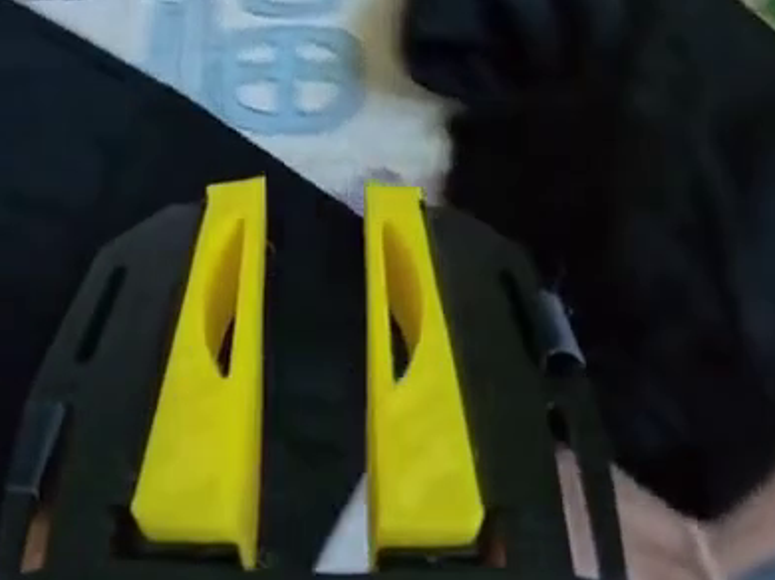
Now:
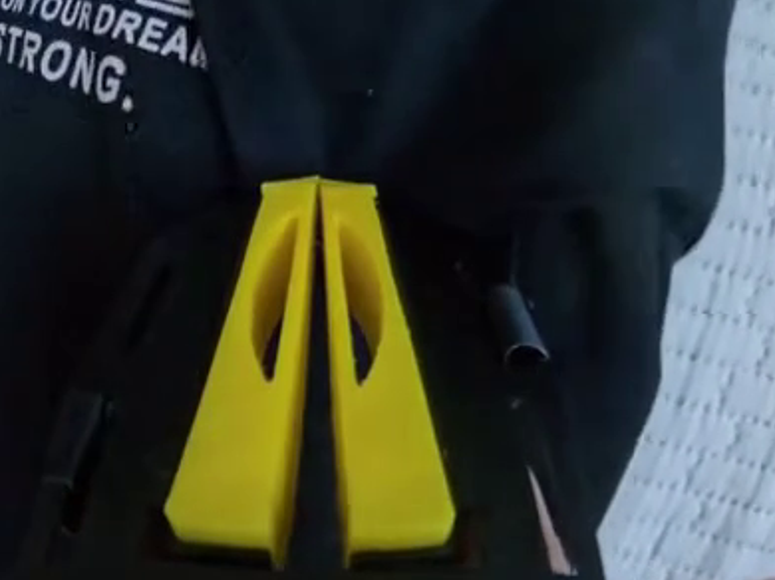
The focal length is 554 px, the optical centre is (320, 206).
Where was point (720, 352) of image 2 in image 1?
hidden
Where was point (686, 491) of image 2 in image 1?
out of view
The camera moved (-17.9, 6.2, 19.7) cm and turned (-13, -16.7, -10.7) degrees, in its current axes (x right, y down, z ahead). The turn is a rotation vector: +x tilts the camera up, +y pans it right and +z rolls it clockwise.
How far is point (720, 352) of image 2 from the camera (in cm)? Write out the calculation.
Match in image 1: hidden, so can't triangulate
Estimated depth: about 13.0 cm
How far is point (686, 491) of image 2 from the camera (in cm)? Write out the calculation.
Match in image 1: out of view, so can't triangulate
Estimated depth: about 13.0 cm
